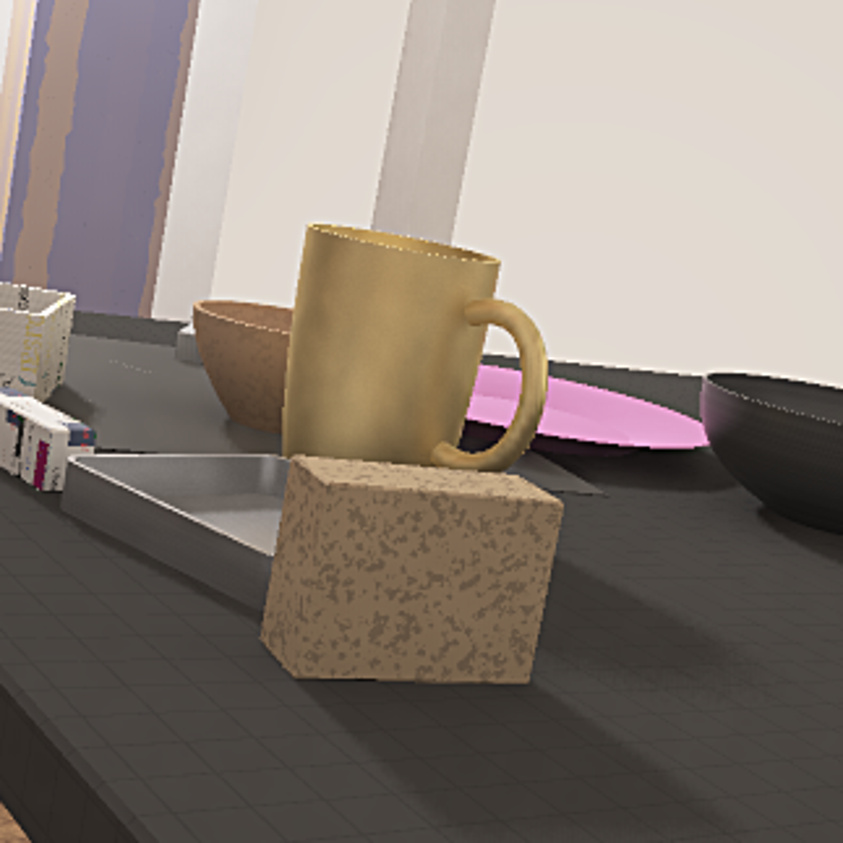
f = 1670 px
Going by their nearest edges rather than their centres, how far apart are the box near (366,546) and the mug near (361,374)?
131 mm
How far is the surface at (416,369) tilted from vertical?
3 deg
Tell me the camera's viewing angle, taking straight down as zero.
80 deg
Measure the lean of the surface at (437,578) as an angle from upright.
0 deg
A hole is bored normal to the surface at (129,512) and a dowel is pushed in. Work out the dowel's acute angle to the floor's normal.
90 deg
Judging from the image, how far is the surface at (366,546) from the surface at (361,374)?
194 mm
